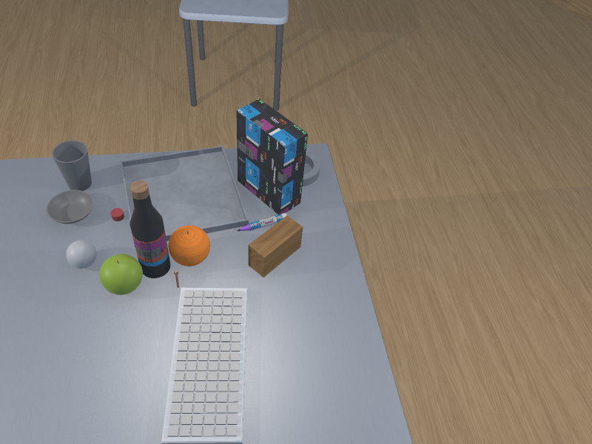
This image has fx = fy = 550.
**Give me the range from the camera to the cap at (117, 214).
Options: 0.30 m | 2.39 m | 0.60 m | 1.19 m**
1.19 m

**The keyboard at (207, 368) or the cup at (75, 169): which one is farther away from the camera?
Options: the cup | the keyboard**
the cup

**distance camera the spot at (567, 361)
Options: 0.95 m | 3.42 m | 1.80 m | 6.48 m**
1.80 m

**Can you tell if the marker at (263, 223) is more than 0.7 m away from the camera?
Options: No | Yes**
Yes

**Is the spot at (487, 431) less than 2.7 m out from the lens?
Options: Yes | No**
Yes

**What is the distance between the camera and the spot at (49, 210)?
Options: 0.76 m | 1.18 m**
1.18 m

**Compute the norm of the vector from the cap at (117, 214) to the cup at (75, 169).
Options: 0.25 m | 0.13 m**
0.13 m

